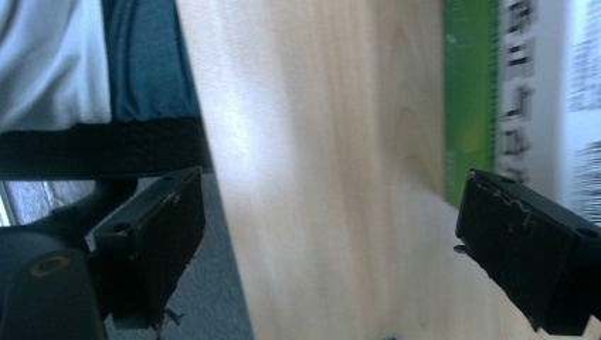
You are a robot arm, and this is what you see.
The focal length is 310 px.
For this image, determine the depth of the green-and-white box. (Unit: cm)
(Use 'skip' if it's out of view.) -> Looks like 12.1 centimetres.
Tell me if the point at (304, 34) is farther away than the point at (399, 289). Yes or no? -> no
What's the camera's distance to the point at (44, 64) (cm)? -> I'd estimate 23.4 centimetres.
